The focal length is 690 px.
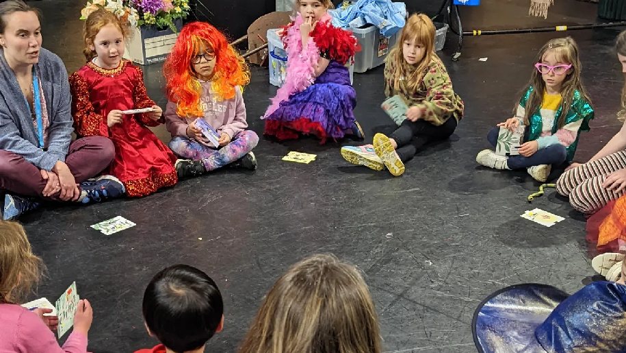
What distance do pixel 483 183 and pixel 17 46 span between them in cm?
234

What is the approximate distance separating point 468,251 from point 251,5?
403 centimetres

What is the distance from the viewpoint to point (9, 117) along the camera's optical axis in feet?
10.3

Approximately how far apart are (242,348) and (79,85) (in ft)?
7.61

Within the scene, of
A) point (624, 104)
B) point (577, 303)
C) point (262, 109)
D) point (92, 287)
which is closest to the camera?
point (577, 303)

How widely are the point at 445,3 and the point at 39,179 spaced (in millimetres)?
4236

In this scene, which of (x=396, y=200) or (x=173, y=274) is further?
(x=396, y=200)

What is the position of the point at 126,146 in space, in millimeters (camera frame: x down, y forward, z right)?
(-153, 3531, -946)

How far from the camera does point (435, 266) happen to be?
2838 mm

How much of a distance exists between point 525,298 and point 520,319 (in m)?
0.14

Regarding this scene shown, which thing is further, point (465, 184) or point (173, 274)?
point (465, 184)

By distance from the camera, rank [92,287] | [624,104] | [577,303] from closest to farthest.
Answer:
[577,303], [92,287], [624,104]

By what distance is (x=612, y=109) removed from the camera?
4.67 metres

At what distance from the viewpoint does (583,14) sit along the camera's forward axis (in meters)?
7.86

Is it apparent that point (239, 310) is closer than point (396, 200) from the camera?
Yes

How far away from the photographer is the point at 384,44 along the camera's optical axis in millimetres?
5703

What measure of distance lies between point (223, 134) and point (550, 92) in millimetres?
1738

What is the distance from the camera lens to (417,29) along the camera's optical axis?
385 cm

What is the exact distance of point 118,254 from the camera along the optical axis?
9.56ft

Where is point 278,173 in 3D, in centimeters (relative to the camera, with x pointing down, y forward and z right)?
(-1, 373, -18)

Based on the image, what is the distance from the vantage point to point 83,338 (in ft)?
6.71

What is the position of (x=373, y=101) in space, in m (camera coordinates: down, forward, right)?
(-0.53, 4.90, 0.43)

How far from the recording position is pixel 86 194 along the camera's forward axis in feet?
10.9
